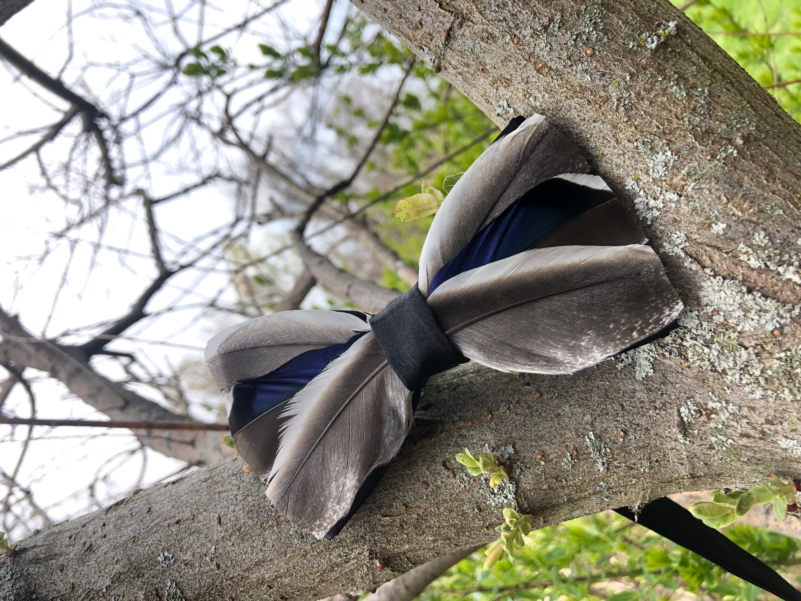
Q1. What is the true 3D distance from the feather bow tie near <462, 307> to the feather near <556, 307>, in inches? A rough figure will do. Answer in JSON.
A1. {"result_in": 1}

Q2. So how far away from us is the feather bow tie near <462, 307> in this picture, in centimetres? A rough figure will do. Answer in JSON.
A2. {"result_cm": 16}

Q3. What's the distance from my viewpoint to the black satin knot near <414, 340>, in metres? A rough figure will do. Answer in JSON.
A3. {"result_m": 0.16}

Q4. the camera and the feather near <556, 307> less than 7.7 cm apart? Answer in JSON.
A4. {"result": false}

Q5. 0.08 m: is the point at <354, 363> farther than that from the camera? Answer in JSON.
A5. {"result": true}

